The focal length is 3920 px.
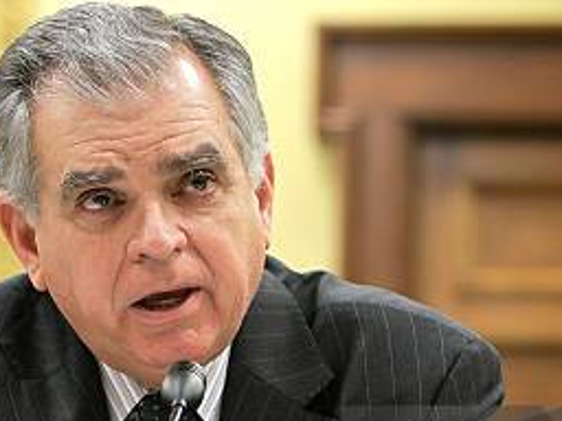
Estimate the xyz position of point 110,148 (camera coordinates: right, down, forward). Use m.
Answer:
(-0.19, -0.07, 4.43)

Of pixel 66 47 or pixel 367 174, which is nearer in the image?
pixel 66 47

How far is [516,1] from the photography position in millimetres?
9174

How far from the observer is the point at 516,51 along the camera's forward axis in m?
9.19

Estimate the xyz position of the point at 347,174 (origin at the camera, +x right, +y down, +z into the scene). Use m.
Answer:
(0.16, -0.08, 9.10)

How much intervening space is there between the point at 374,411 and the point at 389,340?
0.16m

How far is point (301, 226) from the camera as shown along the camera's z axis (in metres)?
9.14

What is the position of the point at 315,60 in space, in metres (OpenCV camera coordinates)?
(0.08, -0.35, 9.17)

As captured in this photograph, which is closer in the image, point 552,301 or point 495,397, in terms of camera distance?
point 495,397

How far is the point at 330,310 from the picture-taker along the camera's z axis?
4809mm

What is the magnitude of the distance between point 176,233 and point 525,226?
499cm

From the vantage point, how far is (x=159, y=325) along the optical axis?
4489 mm

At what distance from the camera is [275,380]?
4641 mm

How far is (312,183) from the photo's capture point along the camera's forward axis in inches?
362

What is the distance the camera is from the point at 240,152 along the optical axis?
4558 millimetres

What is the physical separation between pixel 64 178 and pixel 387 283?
15.0 feet

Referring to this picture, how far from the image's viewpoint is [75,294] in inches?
181

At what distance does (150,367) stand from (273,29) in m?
4.64

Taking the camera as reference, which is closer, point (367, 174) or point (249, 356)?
point (249, 356)

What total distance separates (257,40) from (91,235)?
15.6ft

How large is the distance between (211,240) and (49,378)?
0.46 metres
